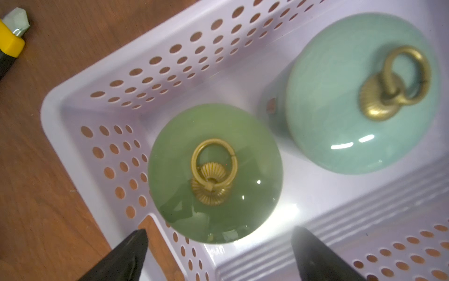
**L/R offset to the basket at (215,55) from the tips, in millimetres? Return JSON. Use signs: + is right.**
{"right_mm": -5}

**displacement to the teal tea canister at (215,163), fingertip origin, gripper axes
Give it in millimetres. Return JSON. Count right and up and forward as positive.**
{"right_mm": -3, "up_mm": 42, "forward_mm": 7}

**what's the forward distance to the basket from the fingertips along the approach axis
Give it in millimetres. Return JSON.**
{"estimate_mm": 91}

